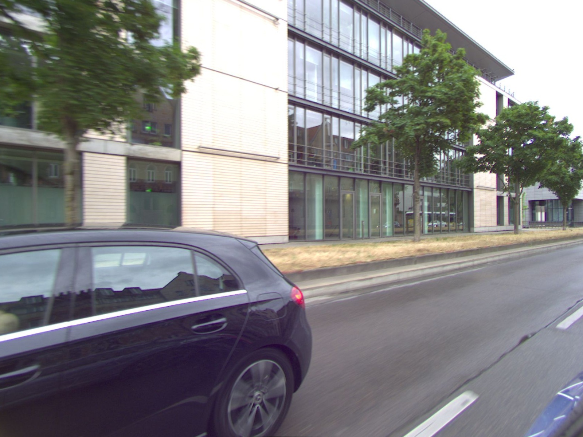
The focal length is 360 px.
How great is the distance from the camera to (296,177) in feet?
71.4

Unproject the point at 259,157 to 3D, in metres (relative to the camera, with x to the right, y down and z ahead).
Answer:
(-1.59, -2.88, 17.70)

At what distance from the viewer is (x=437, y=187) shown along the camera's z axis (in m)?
31.5

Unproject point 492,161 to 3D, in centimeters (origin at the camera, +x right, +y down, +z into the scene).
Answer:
(1528, -418, 2806)

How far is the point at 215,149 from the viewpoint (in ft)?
52.7

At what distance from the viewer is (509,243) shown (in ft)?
48.2

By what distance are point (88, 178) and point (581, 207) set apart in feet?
283

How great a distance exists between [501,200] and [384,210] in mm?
21890

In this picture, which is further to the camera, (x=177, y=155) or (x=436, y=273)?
(x=177, y=155)

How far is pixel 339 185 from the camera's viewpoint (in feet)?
74.2

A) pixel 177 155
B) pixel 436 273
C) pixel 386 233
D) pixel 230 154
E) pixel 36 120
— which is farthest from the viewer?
pixel 386 233

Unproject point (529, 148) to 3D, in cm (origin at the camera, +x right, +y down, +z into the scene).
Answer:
(1637, -467, 2549)

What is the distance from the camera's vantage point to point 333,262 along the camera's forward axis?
7894 mm

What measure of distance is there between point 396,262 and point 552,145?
24920 millimetres

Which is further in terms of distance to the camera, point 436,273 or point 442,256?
point 442,256

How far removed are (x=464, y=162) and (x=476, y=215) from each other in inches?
304

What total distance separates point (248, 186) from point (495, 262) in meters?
10.5

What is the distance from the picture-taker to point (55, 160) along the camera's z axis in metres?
13.3

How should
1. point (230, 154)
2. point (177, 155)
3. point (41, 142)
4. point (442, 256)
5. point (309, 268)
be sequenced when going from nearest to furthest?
point (309, 268) → point (442, 256) → point (41, 142) → point (177, 155) → point (230, 154)

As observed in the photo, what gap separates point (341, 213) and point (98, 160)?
1406 cm

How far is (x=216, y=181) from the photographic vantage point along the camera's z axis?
53.0 feet

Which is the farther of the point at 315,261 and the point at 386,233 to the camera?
the point at 386,233

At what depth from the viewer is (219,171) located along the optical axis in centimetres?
1621
